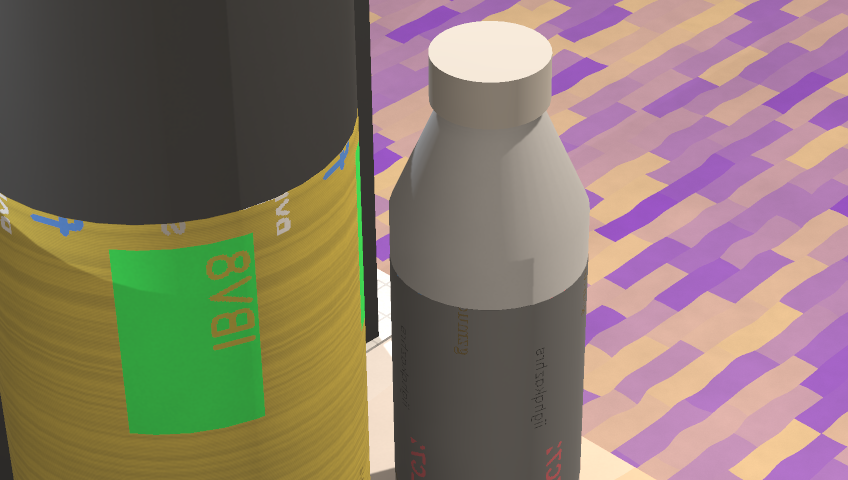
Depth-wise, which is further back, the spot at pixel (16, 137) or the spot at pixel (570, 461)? The spot at pixel (570, 461) is further away.
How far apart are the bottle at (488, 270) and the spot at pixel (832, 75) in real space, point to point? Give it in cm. roughly 152.4 centimetres
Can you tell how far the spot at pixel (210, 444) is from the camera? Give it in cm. Its depth is about 48.5 centimetres.
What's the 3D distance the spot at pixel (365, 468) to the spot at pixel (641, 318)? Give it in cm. About 118.1 centimetres.
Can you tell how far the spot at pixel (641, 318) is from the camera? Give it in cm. Somewhere near 170.0 centimetres.
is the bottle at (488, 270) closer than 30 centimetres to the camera No.
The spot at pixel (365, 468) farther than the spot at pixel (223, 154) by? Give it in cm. About 8.9 centimetres further away.
